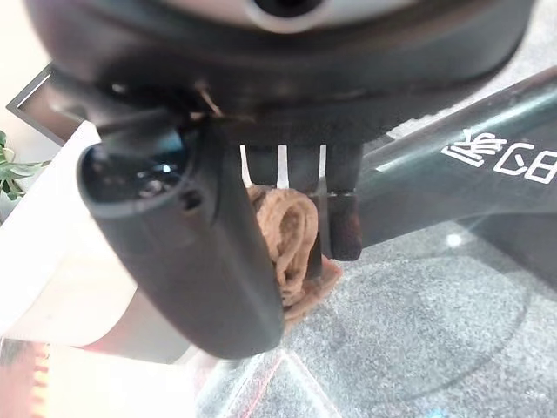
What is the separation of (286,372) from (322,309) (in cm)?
13.0

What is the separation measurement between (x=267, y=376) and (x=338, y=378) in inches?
5.52

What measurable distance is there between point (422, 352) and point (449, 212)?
1.097 feet

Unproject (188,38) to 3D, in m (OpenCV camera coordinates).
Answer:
(-0.015, -0.029, 0.043)

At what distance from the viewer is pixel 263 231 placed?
8.5cm

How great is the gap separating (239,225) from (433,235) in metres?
0.498

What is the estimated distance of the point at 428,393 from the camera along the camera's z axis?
1.210 ft

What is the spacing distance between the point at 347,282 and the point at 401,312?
10.7 centimetres

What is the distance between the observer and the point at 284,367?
19.30 inches

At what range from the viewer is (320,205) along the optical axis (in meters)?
0.113

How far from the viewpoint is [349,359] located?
0.442 m

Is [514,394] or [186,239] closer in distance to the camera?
[186,239]

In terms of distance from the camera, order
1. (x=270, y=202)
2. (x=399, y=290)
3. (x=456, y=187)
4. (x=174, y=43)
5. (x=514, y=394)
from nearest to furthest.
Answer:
(x=174, y=43)
(x=270, y=202)
(x=456, y=187)
(x=514, y=394)
(x=399, y=290)

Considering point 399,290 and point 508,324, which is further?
point 399,290

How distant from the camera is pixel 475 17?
0.042 metres

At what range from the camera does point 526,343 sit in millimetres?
341

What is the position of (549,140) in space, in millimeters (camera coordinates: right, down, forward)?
(139, -38, 132)

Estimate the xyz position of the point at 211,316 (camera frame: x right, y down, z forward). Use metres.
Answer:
(-0.019, 0.029, 0.076)

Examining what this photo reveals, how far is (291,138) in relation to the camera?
0.221ft

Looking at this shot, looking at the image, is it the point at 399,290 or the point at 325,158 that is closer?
the point at 325,158

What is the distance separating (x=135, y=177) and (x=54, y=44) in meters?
0.026

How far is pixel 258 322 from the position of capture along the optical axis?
84 mm

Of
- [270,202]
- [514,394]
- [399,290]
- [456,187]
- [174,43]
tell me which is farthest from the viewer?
[399,290]
